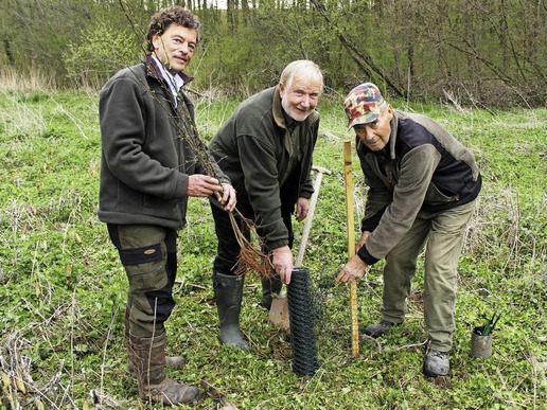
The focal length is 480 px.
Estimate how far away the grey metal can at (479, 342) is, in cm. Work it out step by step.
Endpoints: (482, 325), (480, 359)
Physical span ~ 20.4 cm
Span in the image = sqrt((482 - 480)**2 + (359 - 325)**2) = 34 px
Distance from the camera = focal length * physical span / span in the image = 480 * 20.4 / 34 = 288.0 cm
